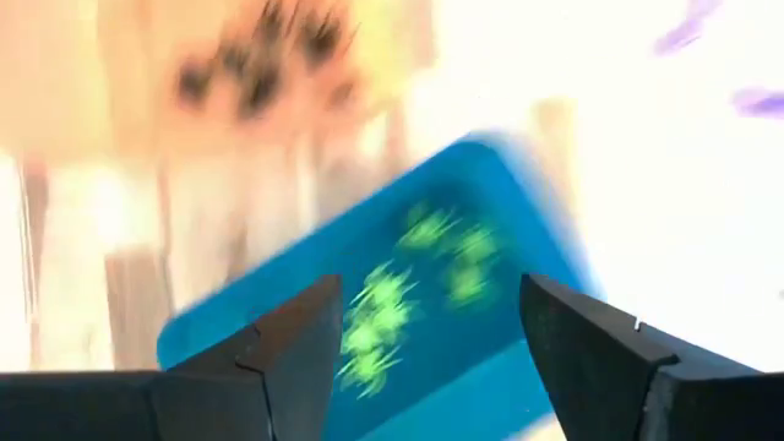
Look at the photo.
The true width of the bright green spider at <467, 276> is 0.9 in.
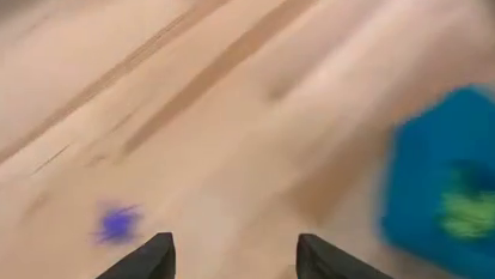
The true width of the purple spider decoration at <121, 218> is 0.9 in.
